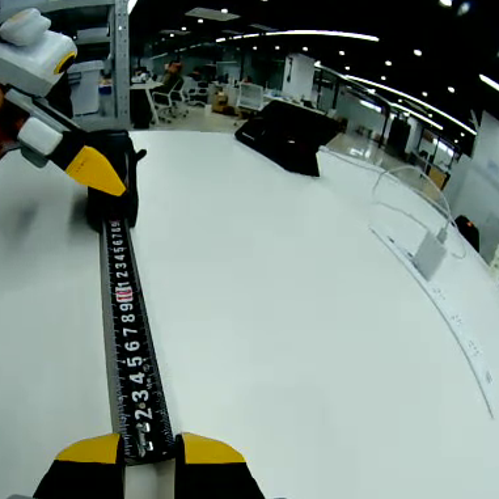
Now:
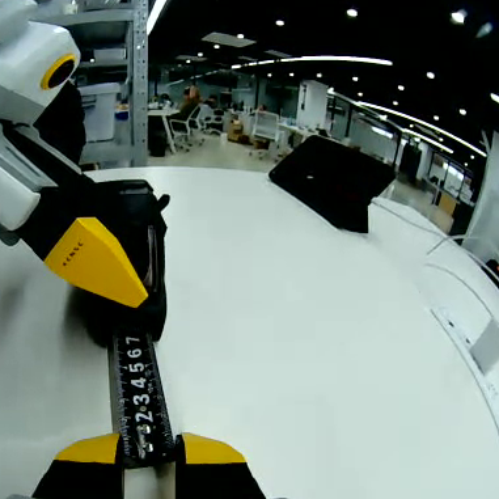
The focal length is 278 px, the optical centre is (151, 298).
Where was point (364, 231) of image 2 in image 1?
[316, 174]
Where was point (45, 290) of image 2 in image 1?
[53, 209]
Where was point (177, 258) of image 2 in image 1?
[150, 186]
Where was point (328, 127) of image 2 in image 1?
[314, 99]
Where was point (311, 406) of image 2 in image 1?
[244, 263]
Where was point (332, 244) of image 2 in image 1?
[280, 180]
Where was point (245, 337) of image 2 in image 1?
[196, 226]
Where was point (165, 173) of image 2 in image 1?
[144, 134]
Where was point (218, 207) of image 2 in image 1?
[185, 157]
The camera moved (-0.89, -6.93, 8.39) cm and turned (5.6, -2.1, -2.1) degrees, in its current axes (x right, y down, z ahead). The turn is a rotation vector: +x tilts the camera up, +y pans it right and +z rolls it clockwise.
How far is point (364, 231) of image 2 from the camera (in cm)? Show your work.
Same point in image 1: (316, 174)
Lens distortion: too large to triangulate
Estimated depth ≈ 32.8 cm
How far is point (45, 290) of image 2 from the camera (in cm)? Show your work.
Same point in image 1: (53, 209)
Lens distortion: too large to triangulate
Estimated depth ≈ 22.0 cm
